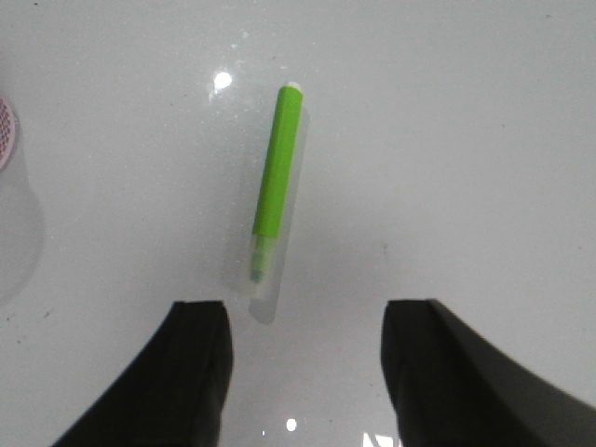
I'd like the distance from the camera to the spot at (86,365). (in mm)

264 millimeters

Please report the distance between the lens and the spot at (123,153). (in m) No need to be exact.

0.30 meters

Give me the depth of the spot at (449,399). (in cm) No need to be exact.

8 centimeters

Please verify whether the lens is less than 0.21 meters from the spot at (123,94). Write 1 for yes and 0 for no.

0

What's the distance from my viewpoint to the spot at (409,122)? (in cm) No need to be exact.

29 centimeters

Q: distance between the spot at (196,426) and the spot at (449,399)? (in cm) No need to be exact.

4 centimeters

